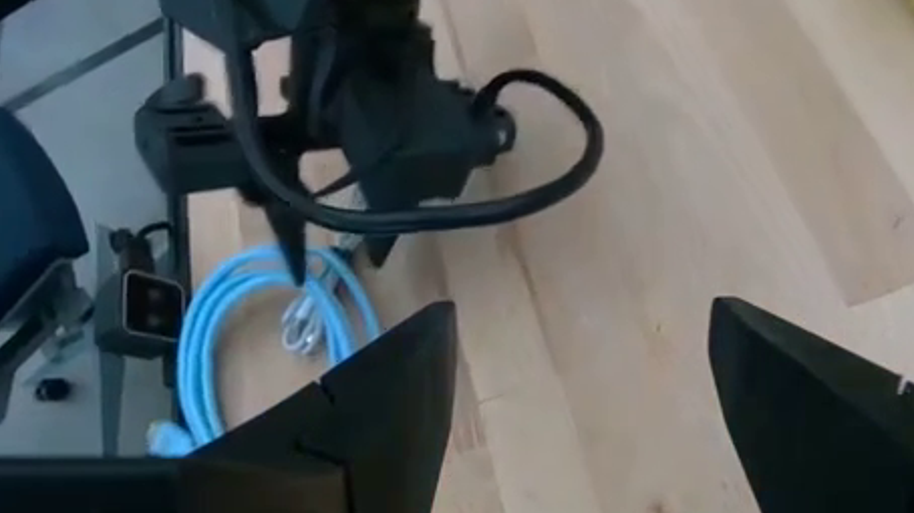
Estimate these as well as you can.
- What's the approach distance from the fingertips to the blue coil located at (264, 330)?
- About 27.3 centimetres
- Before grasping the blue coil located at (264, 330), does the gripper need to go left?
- Yes
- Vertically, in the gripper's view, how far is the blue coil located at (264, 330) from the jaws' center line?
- 16.4 centimetres down
